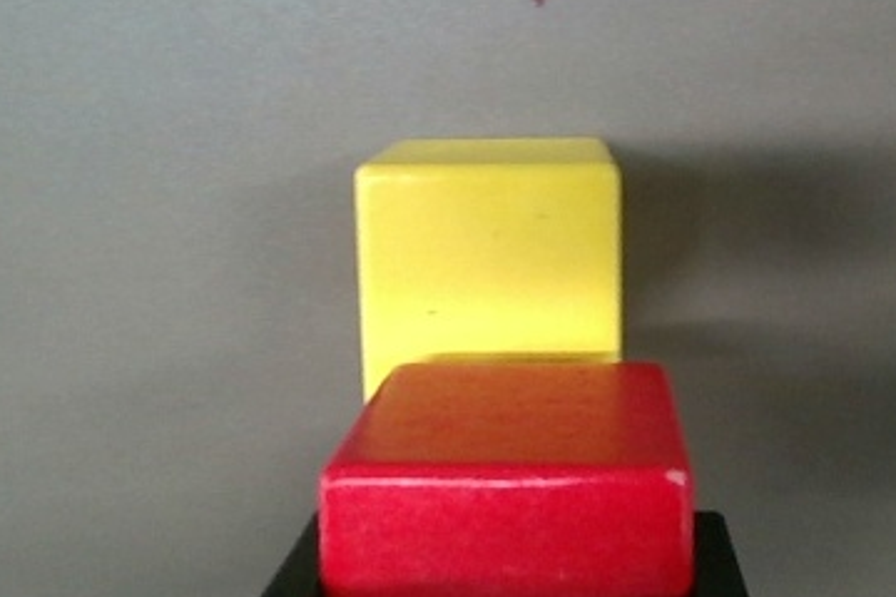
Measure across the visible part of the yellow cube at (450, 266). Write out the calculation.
True size ≈ 4.7 cm
Edges: (357, 271), (620, 259)
Apparent size = √((620 - 357)² + (271 - 259)²) = 263 px
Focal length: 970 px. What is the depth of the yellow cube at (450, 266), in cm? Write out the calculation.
Distance from the camera = focal length · true size / apparent size = 970 · 4.7 / 263 = 17.3 cm
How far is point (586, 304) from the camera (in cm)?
17.5
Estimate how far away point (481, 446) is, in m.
0.13
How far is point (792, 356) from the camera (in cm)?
23.0
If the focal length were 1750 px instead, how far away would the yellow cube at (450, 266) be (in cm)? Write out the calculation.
Distance from the camera = focal length · true size / apparent size = 1750 · 4.7 / 263 = 31.3 cm
